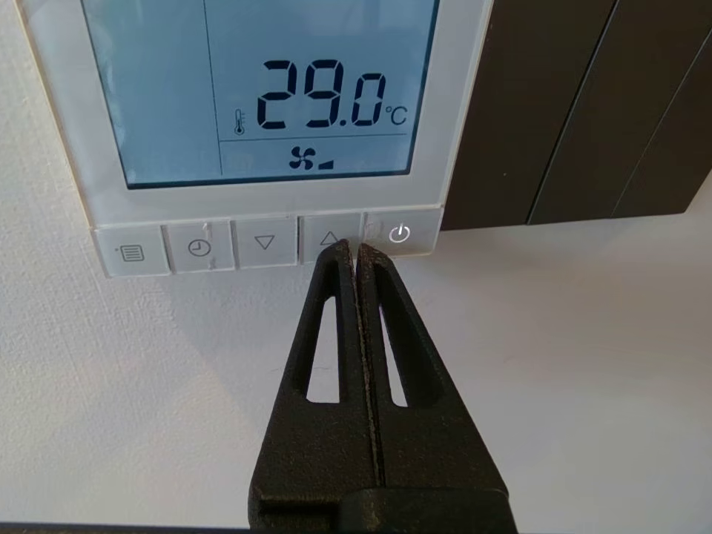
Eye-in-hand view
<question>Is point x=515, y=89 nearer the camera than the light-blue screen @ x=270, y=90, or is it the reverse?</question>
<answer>The light-blue screen @ x=270, y=90.</answer>
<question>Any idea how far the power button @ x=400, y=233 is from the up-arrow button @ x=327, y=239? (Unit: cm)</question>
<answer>About 2.0 cm.</answer>
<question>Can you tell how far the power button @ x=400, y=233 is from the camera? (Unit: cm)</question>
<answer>About 12.9 cm.</answer>
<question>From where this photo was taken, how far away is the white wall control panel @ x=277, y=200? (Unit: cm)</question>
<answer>About 11.5 cm.</answer>
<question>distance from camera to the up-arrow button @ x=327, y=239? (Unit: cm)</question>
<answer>About 12.5 cm.</answer>
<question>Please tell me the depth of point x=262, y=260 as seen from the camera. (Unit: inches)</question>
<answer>About 4.9 in.</answer>
